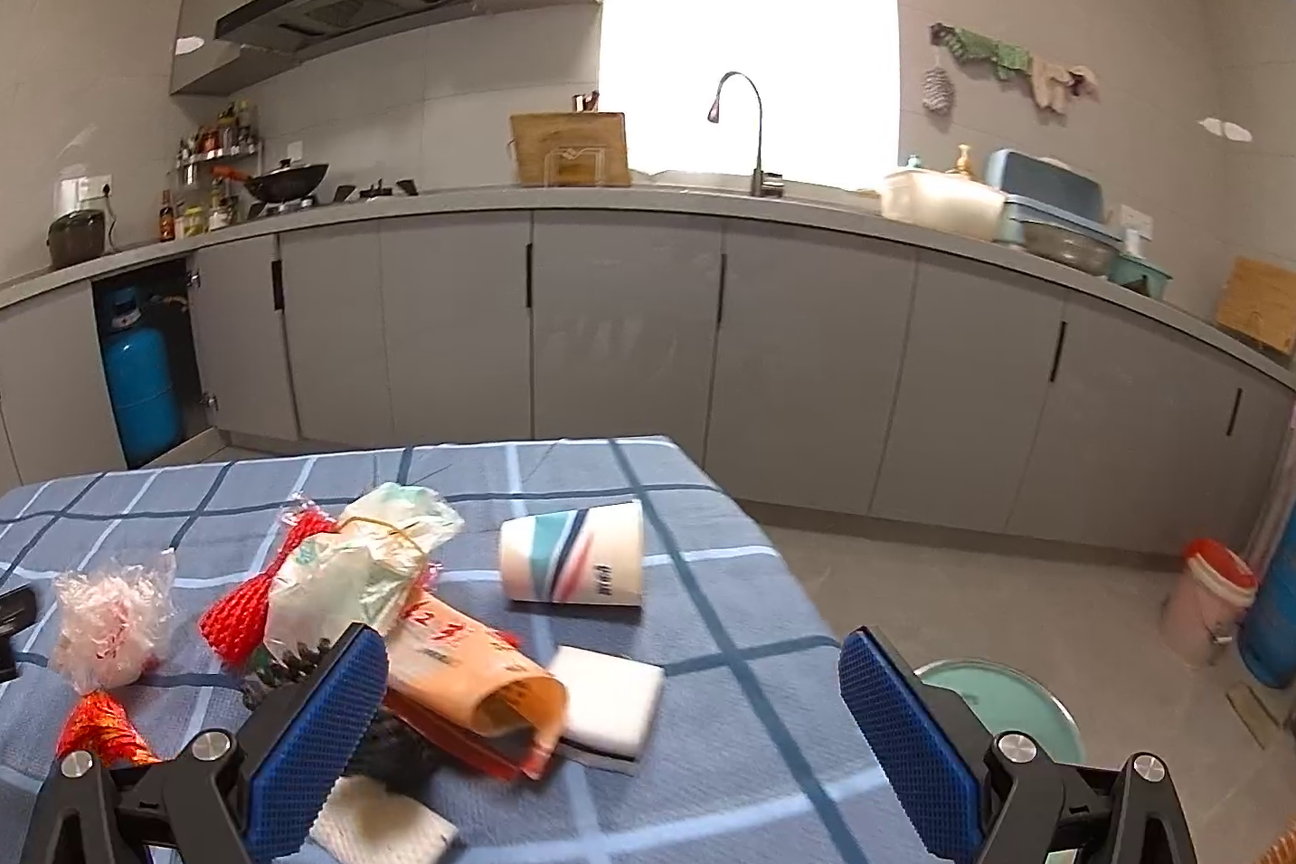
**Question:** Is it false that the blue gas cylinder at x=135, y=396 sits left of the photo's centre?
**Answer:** no

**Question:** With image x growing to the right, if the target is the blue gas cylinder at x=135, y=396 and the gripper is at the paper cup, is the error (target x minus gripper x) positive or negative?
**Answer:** negative

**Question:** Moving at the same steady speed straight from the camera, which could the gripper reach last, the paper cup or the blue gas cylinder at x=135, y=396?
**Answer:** the blue gas cylinder

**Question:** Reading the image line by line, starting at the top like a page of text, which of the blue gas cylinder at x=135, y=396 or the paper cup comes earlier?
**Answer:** the blue gas cylinder

